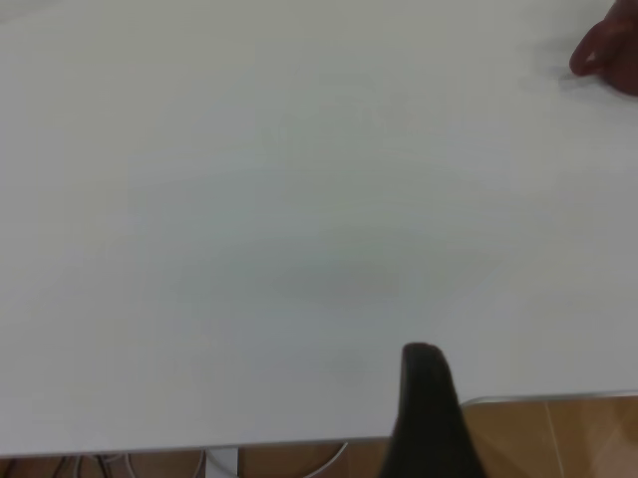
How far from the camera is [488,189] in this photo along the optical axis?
513 millimetres

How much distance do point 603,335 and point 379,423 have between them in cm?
41.1

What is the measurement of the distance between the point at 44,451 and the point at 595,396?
388mm

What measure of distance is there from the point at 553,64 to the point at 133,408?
470 mm

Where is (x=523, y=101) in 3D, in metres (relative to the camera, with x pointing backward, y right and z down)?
(-0.553, 0.178, -0.131)

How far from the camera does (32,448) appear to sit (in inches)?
16.87

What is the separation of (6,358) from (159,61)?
0.982 feet

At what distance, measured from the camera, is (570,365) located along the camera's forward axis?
444 mm

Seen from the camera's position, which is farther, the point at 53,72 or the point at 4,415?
the point at 53,72

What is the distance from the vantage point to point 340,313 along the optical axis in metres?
0.465

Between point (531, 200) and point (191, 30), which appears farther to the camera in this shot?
point (191, 30)

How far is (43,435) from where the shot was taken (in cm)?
43.1

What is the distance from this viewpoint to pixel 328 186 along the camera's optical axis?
0.518 meters

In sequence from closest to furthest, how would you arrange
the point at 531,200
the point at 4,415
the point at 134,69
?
the point at 4,415 < the point at 531,200 < the point at 134,69

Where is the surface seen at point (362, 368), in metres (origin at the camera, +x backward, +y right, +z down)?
(-0.446, 0.027, 0.090)

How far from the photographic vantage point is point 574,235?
1.612 ft

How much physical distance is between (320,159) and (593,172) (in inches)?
9.06

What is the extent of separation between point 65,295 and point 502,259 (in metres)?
0.343

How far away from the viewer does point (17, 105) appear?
0.565 metres

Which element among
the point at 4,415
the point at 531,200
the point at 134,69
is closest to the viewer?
the point at 4,415

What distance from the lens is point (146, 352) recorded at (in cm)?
45.6

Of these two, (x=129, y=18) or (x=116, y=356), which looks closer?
(x=116, y=356)

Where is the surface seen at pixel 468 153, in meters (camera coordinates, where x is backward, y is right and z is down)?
(-0.529, 0.123, -0.080)
